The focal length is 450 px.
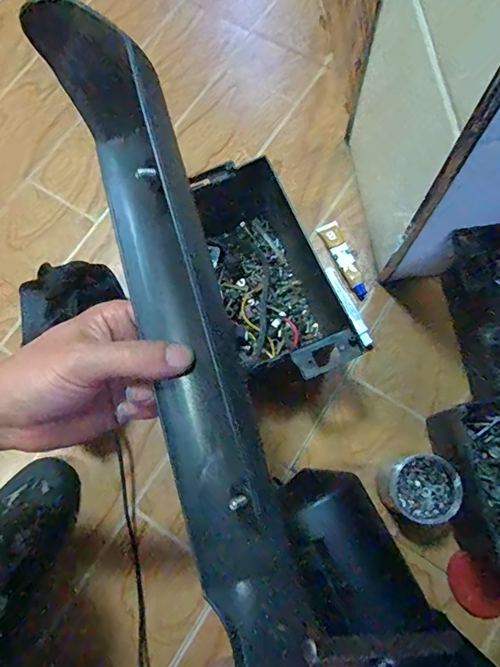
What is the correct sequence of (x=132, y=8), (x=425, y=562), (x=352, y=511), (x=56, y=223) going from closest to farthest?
1. (x=352, y=511)
2. (x=425, y=562)
3. (x=56, y=223)
4. (x=132, y=8)

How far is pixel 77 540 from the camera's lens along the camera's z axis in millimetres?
565

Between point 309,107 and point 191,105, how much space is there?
196mm

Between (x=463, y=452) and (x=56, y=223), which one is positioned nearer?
(x=463, y=452)

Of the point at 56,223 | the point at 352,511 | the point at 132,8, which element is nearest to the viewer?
the point at 352,511

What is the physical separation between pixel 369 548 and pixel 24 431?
1.165ft

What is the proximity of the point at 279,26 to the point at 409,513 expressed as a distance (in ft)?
2.697

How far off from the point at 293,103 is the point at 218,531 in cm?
70.4

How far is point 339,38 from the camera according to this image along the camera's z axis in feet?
2.391

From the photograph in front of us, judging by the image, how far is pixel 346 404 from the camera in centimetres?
60.6

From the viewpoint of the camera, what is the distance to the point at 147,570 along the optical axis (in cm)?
55.9

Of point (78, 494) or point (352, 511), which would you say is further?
point (78, 494)

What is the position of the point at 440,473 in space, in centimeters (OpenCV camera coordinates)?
(22.2, 16.4, 52.0)

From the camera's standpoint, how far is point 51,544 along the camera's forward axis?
0.554m

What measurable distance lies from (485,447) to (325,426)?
191 millimetres

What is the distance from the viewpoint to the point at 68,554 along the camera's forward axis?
0.559 metres

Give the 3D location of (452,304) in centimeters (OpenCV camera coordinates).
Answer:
(28.4, -4.1, 62.3)

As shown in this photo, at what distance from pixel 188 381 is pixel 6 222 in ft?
1.980

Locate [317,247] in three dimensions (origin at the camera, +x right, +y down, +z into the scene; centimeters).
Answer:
(9.9, -12.8, 66.0)

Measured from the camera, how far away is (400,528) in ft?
1.848

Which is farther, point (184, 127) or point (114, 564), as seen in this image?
point (184, 127)

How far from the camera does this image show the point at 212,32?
2.611 ft

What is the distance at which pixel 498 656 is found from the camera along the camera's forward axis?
1.714ft
